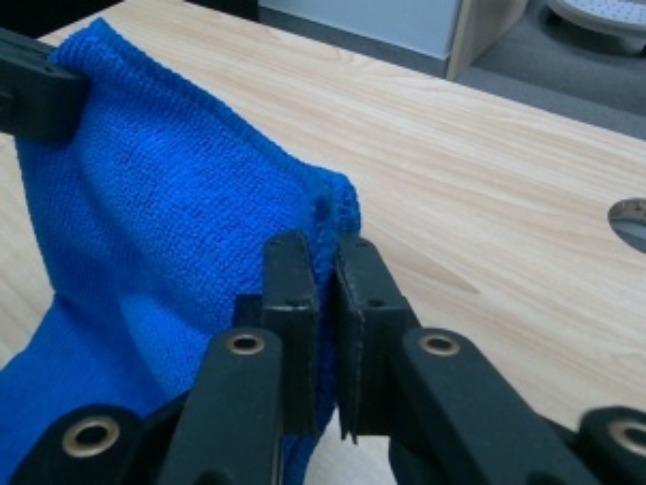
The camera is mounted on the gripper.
| the blue towel at (166,198) distance from viewpoint | 4.5 inches |
| viewer distance to pixel (621,35) | 61.3 inches |
| pixel (359,82) depth value | 15.5 inches |
| pixel (119,46) depth estimate | 4.7 inches |
| camera depth of pixel (183,200) | 4.4 inches |
| pixel (142,267) distance from lens | 4.8 inches |
| farther target (pixel (7,441), pixel (584,31)) | pixel (584,31) |
